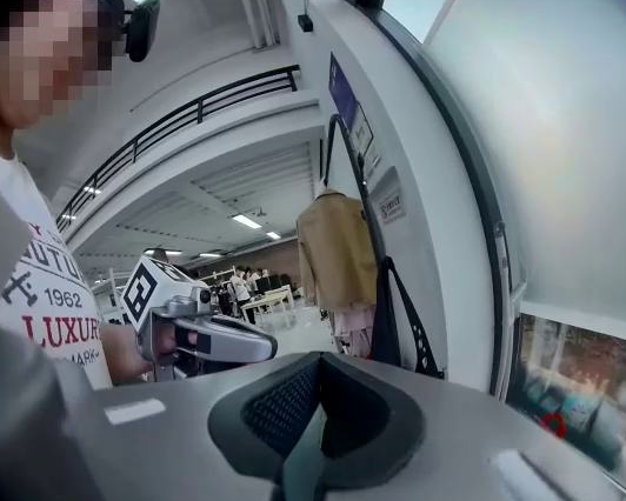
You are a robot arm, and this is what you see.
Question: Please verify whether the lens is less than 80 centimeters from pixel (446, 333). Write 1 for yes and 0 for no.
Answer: 1

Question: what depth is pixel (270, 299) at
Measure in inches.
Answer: around 176.4 inches

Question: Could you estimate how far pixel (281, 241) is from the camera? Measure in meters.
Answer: around 6.462 meters

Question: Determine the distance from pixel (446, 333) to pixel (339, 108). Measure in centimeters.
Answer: around 131.0 centimeters

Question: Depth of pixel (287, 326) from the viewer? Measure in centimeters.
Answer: around 391.5 centimeters

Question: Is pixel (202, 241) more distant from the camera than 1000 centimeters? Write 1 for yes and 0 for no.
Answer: 0

